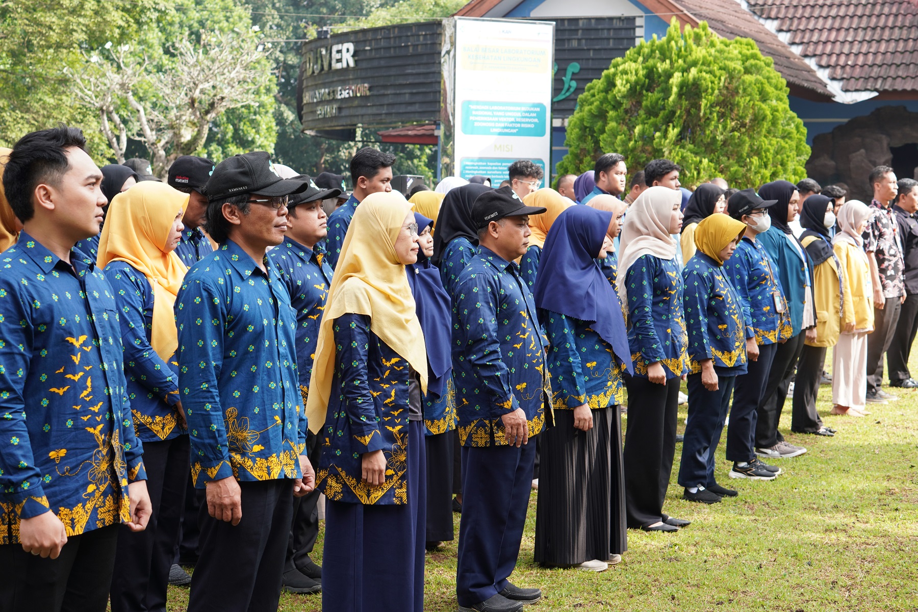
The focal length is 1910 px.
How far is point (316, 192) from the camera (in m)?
7.625
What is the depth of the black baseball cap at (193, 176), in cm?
790.0
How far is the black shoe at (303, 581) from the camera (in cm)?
768.0
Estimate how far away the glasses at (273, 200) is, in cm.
546.0
